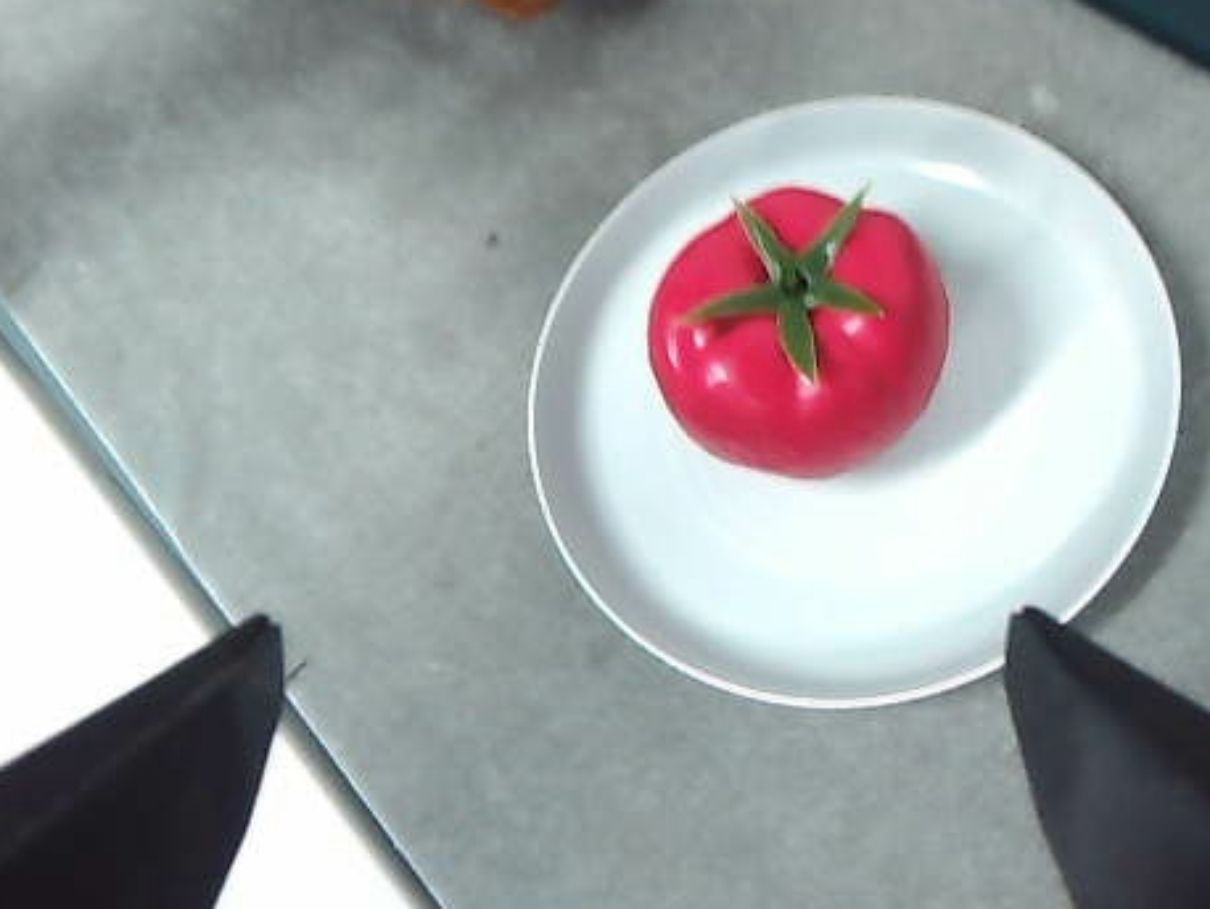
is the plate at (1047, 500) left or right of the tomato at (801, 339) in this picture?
right
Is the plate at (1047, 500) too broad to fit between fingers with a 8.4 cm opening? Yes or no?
yes
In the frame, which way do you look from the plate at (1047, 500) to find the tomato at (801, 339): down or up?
up
